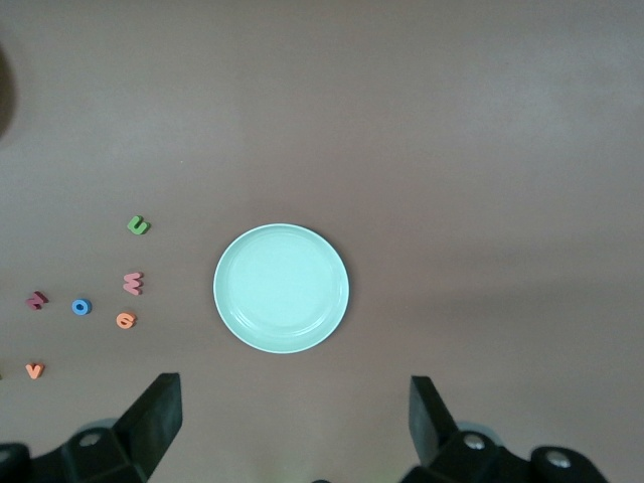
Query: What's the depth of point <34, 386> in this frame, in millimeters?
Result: ~635 mm.
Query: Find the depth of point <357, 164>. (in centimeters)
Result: ~56.3 cm.
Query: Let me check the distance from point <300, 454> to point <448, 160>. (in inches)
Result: ~20.9 in.
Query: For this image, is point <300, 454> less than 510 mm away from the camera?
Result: Nope.
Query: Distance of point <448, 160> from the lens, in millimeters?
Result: ~561 mm.
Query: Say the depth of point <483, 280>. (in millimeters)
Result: ~592 mm.
